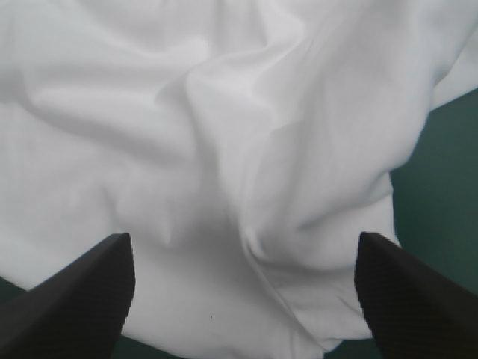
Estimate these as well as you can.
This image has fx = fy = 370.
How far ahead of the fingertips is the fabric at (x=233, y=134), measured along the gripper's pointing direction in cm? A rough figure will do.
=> 9 centimeters
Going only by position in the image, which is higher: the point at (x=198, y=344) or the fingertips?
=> The fingertips
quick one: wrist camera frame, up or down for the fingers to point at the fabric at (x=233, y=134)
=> Up
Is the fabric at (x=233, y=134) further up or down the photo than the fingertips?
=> Up
